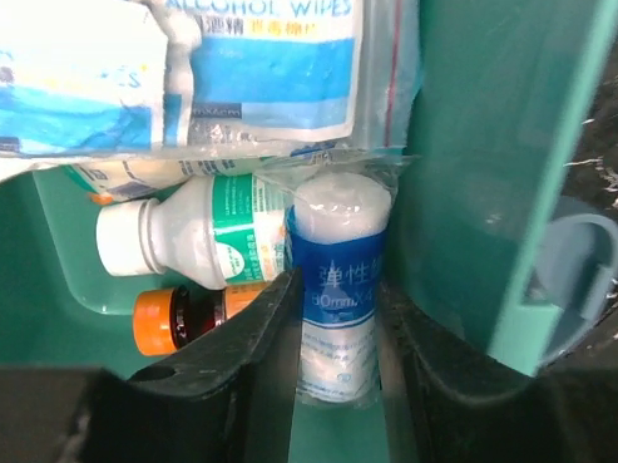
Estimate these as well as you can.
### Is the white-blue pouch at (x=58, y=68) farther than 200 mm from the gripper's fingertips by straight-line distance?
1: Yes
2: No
2

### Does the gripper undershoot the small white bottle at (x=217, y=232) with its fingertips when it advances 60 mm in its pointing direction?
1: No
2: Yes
1

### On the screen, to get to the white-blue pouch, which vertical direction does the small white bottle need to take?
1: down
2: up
2

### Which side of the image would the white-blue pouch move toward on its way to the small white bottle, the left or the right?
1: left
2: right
2

